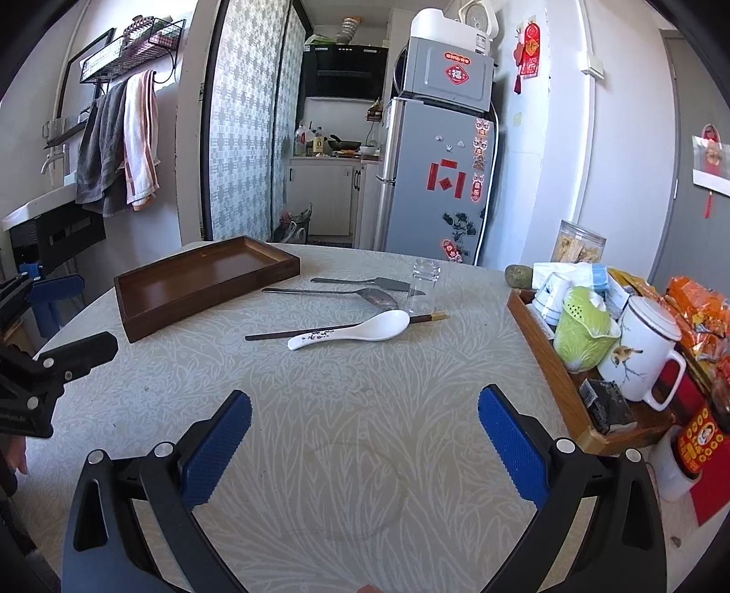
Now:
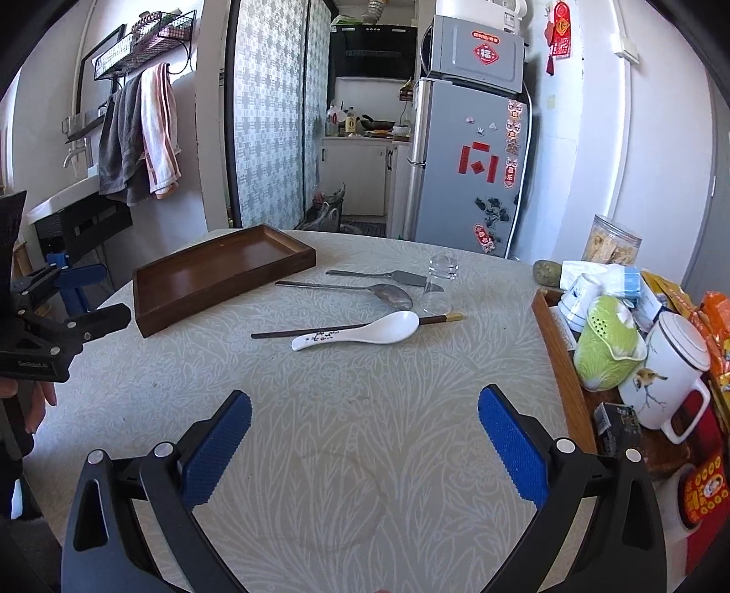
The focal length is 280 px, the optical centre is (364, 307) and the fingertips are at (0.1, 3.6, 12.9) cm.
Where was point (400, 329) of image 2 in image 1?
[392, 326]
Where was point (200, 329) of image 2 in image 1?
[191, 333]
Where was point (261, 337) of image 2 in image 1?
[256, 339]
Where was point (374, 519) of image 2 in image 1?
[398, 501]
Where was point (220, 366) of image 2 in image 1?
[216, 368]
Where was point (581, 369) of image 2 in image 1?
[562, 353]
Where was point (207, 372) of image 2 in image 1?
[203, 374]
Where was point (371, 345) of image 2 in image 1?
[366, 342]
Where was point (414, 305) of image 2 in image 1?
[400, 307]
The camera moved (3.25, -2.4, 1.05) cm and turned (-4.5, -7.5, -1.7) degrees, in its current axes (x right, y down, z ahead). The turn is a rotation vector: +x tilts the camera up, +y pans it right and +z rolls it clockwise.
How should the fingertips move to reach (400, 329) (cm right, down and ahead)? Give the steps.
Match in image 1: (392, 326)
Lens distortion: small
Without the rotation = (392, 326) rotated by (4.5, 7.5, 1.7) degrees = (429, 306)
Disparity in x = 429 - 400 = 29 px
Pixels from centre = 429 - 364 = 65 px
Depth = (focal length * move right - pixels from centre * move ahead) / disparity = (280 * 3.25 - 65 * 1.05) / 29 = (910 - 68.25) / 29 = 841.75 / 29 = 29.0 cm
Right of the camera = (x - centre x) * depth / focal length = (400 - 364) * 29.0 / 280 = 3.7 cm
Down from the camera = (y - centre y) * depth / focal length = (329 - 307) * 29.0 / 280 = 2.3 cm
From the fingertips = (right, down, depth) - fingertips = (3.7, 2.3, 29.0) - (0.1, 3.6, 12.9) = (3.6, -1.3, 16.1) cm
Is that point where the fingertips would close? no
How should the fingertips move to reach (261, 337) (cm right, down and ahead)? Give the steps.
Match in image 1: (256, 339)
Lens distortion: small
Without the rotation = (256, 339) rotated by (4.5, 7.5, 1.7) degrees = (296, 313)
Disparity in x = 296 - 261 = 35 px
Pixels from centre = 296 - 364 = -68 px
Depth = (focal length * move right - pixels from centre * move ahead) / disparity = (280 * 3.25 - (-68) * 1.05) / 35 = (910 - (-71.4)) / 35 = 981.4 / 35 = 28.0 cm
Right of the camera ~ -10.8 cm
Down from the camera ~ 3.1 cm
From the fingertips = (right, down, depth) - fingertips = (-10.8, 3.1, 28.0) - (0.1, 3.6, 12.9) = (-10.9, -0.5, 15.1) cm
Is that point where the fingertips would close? no
